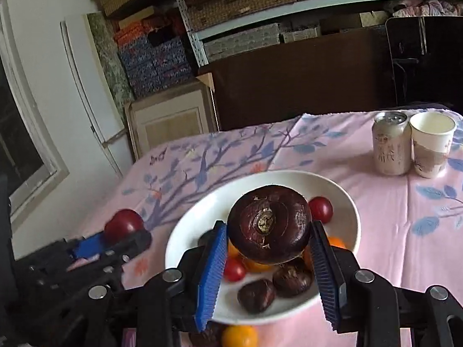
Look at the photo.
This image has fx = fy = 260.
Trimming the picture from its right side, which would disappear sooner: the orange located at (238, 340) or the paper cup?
The paper cup.
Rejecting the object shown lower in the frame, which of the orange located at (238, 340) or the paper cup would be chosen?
The paper cup.
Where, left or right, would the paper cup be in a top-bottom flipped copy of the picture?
Right.
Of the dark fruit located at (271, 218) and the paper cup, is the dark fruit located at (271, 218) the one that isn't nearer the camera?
No.
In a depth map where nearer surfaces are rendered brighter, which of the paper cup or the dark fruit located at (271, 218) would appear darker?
The paper cup.
